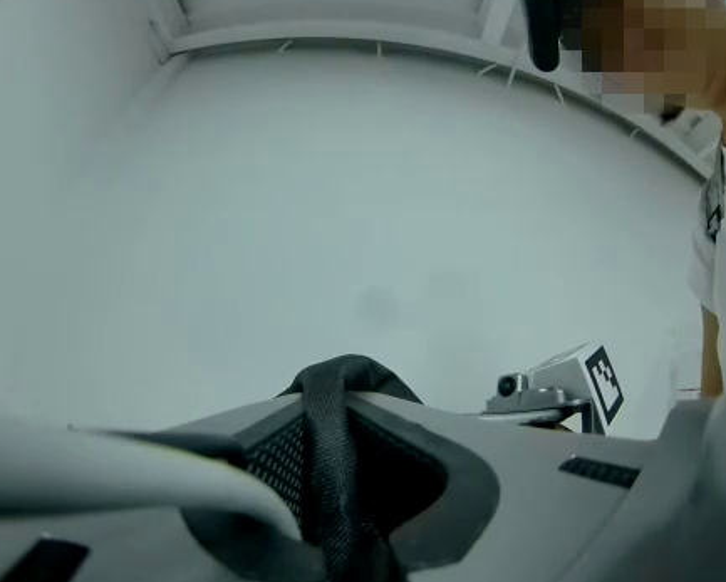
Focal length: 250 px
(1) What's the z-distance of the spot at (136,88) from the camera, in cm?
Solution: 82.9
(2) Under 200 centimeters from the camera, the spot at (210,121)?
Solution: yep
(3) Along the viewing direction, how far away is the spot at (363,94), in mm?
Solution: 956
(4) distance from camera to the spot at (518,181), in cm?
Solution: 89.1
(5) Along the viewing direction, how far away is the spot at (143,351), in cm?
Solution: 63.0
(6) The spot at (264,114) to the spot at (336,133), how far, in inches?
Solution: 14.0
